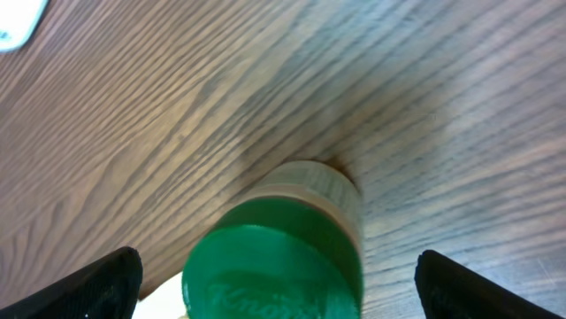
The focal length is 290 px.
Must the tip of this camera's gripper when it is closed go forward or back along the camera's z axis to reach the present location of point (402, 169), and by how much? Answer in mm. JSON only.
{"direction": "forward", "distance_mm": 60}

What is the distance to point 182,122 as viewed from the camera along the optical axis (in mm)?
187

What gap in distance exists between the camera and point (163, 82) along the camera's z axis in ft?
0.603

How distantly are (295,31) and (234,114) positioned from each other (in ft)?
0.193

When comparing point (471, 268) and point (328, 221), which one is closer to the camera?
point (328, 221)

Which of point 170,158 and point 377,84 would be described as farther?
point 170,158

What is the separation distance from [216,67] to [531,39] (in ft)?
0.511

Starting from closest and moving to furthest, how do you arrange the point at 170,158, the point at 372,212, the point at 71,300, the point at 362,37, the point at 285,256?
the point at 71,300 → the point at 285,256 → the point at 362,37 → the point at 372,212 → the point at 170,158

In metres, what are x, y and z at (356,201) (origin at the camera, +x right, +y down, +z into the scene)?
(0.040, 0.023, 0.151)

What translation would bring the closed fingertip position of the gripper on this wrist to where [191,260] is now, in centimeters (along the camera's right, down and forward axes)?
(-3.0, 0.0, 0.4)

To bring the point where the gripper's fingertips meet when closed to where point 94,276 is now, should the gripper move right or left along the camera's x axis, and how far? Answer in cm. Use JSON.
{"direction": "left", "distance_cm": 4.7}

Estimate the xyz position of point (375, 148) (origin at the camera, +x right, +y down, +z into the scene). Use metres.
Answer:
(0.052, -0.005, 0.156)

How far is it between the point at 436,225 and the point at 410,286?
0.042 m

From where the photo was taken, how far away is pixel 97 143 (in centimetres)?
21.2

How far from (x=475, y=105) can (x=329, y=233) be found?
101 millimetres

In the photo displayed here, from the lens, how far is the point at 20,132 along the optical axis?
0.233 m

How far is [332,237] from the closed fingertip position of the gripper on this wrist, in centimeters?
2.0

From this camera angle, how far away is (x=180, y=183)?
0.199 meters

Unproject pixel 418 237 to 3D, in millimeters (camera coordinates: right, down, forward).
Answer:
(78, 44, 161)

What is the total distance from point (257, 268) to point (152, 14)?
16.5 centimetres

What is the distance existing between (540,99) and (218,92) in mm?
163

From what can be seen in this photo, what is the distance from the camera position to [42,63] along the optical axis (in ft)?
0.685

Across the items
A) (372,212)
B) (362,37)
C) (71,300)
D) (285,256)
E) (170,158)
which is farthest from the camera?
(170,158)

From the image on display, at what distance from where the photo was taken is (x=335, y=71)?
152 mm

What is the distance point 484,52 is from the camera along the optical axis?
5.18 inches

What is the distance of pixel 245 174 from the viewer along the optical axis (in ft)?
0.599

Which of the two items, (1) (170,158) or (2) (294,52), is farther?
(1) (170,158)
